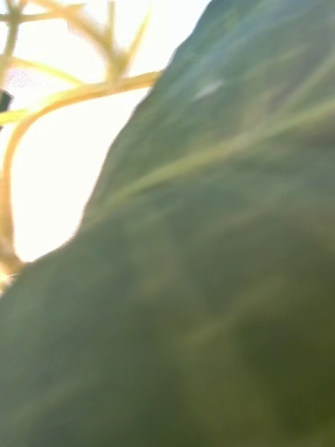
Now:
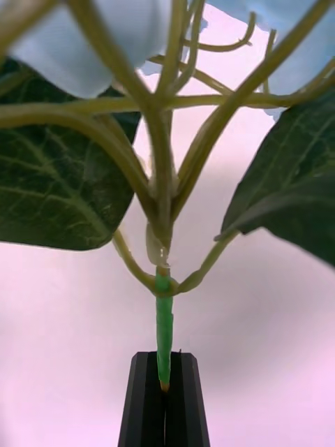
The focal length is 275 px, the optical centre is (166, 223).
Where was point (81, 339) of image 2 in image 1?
out of view
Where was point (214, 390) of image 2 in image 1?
out of view
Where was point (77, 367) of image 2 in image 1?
out of view
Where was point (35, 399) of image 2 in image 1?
out of view
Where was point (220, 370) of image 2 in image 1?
out of view
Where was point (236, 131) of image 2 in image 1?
out of view
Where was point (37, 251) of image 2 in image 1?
out of view
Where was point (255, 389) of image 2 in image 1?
out of view
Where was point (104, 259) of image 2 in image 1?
out of view
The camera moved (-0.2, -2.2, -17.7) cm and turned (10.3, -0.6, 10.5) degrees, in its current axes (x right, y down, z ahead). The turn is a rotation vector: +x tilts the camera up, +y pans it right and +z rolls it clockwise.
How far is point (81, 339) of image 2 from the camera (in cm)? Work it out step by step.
Same point in image 1: out of view, so can't triangulate
Depth by eye ~ 27.2 cm
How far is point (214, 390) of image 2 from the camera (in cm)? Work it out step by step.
Same point in image 1: out of view, so can't triangulate
Depth by eye ~ 29.8 cm
